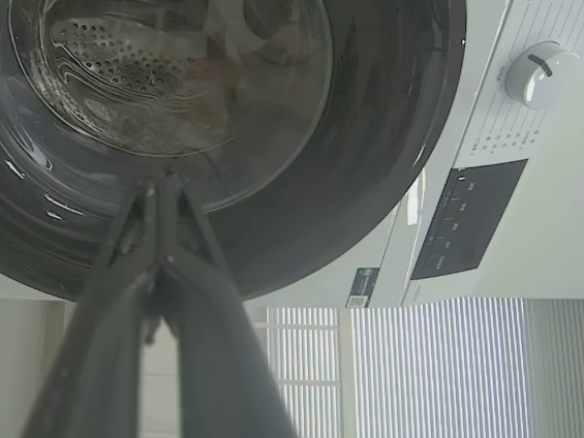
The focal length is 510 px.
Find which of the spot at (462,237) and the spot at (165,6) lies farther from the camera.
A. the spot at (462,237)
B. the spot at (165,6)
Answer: A
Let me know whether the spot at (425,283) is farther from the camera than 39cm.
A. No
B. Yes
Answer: B
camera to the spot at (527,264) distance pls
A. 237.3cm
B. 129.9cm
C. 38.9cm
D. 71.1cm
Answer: D
